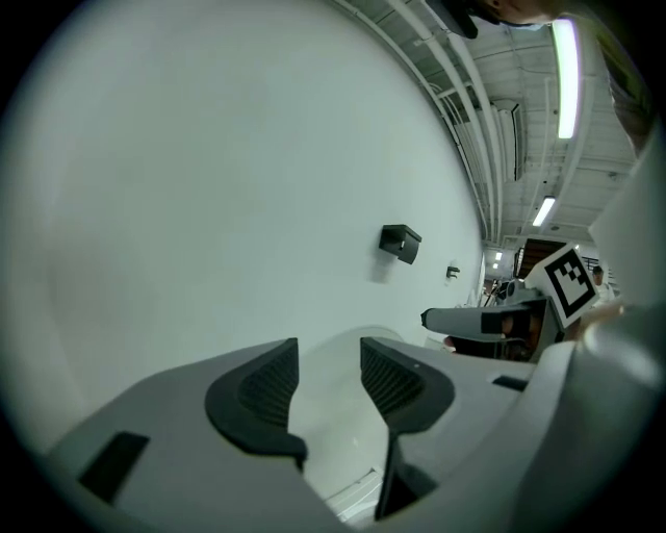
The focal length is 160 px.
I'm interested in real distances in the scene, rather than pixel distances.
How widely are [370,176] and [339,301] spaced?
1.610ft

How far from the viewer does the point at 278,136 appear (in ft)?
1.130

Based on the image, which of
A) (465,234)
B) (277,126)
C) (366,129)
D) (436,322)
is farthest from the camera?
(465,234)

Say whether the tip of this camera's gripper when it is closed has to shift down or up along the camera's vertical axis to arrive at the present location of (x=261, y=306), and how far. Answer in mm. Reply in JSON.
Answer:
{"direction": "down", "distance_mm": 63}

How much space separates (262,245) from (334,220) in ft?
0.766

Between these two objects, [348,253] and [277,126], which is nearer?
[277,126]

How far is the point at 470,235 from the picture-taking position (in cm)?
205.3

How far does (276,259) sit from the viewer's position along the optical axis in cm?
39.6

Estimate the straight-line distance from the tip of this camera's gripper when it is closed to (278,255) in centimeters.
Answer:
33.3

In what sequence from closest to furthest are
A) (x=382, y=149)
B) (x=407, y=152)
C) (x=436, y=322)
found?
1. (x=436, y=322)
2. (x=382, y=149)
3. (x=407, y=152)

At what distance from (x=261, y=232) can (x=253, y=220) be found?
37 millimetres

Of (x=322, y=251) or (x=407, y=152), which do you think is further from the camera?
(x=407, y=152)

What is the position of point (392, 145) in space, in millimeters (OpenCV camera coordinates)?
(289, -565, 620)

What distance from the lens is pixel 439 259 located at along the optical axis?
1123mm

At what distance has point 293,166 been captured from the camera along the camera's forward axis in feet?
1.263

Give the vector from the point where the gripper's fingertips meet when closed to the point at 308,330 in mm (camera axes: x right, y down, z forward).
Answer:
(-86, 167, 373)

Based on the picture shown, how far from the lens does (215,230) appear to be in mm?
304

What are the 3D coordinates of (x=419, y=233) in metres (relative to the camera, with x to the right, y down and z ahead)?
(0.517, -0.173, 0.849)

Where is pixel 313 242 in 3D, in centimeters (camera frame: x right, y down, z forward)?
(-5.5, -6.1, 45.4)

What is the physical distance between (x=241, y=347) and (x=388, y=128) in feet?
3.435

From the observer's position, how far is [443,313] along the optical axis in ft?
0.403

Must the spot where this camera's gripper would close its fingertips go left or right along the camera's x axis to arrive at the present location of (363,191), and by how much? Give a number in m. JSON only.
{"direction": "right", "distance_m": 0.107}

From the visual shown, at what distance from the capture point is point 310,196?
1.404 ft

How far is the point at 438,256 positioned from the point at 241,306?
130.1 centimetres

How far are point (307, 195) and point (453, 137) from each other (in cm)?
203.2

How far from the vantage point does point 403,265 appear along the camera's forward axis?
0.768 meters

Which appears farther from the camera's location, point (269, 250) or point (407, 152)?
point (407, 152)
